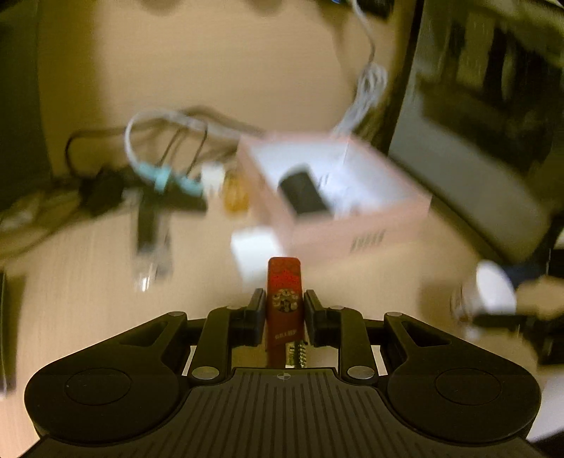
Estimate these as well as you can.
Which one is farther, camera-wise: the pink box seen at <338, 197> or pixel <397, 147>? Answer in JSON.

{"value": "pixel <397, 147>"}

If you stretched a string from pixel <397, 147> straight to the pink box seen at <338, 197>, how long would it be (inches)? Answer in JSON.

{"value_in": 7.4}

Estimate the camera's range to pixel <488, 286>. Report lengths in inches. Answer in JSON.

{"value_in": 5.9}

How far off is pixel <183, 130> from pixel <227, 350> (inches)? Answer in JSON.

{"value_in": 15.0}

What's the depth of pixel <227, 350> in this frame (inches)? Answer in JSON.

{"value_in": 2.8}

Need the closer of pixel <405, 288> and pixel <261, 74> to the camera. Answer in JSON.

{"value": "pixel <405, 288>"}

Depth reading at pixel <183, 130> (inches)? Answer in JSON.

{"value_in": 14.4}

